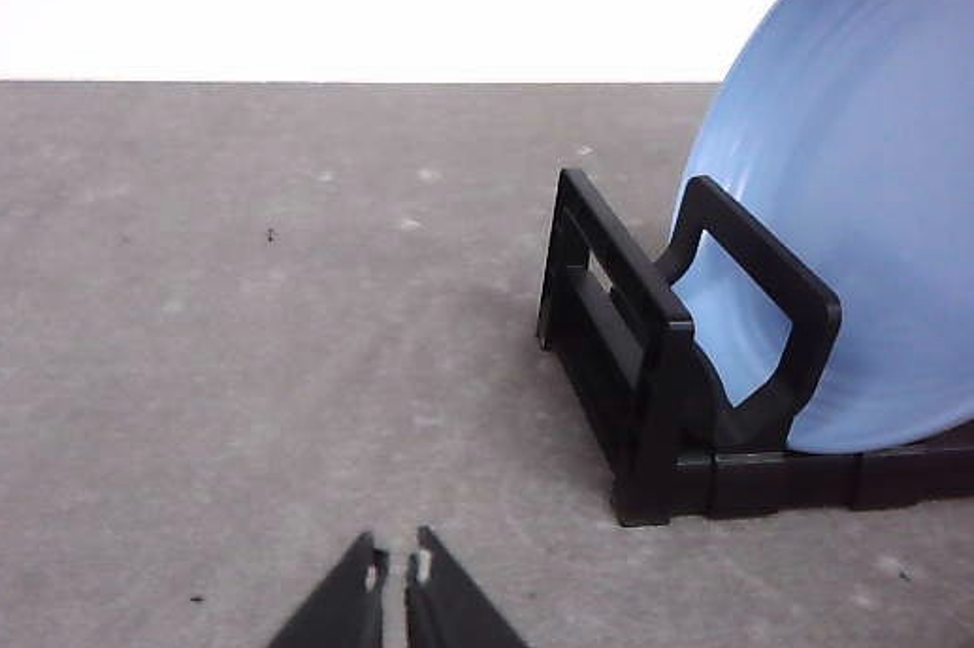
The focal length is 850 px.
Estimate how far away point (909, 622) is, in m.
0.254
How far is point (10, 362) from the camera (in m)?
0.359
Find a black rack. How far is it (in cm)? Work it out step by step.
Pixel: (692, 454)
Opposite edges: (743, 210), (765, 513)
Span in the image = sqrt((765 - 743)^2 + (513 - 210)^2) = 304 px
Actual span ≈ 10.5 cm
Depth = focal length * actual span / span in the image = 850 * 10.5 / 304 = 29.4 cm
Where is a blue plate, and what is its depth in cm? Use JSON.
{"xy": [837, 130], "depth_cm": 33.5}
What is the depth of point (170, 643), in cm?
24.4
